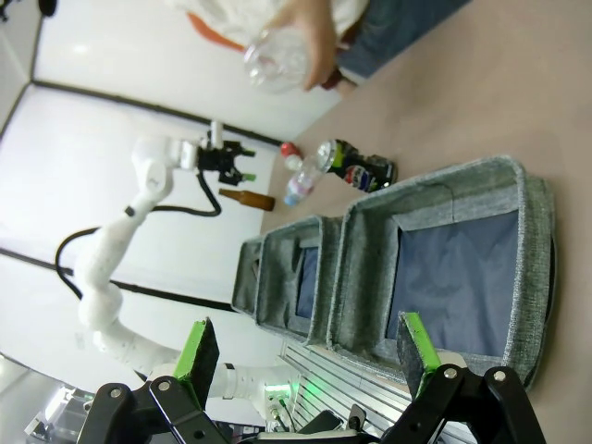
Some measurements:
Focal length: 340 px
Which of pixel (80, 185) and the Pepsi can located at (356, 166) is at the greater distance from the camera? pixel (80, 185)
Measure the straight-line distance from the Pepsi can located at (356, 166) to pixel (67, 365). (in cm) 173
Pixel (509, 294) or pixel (157, 324): which one is nearer the camera? pixel (509, 294)
From where this photo was taken, how far away is pixel (519, 106) (cm)? 32
From the viewpoint of this shot, is pixel (67, 365) under 50 cm away? Reply YES or NO. NO
Give me the range from the camera to pixel (30, 203). (in cm) 124
Report the depth value at pixel (146, 329). (in cm) 142
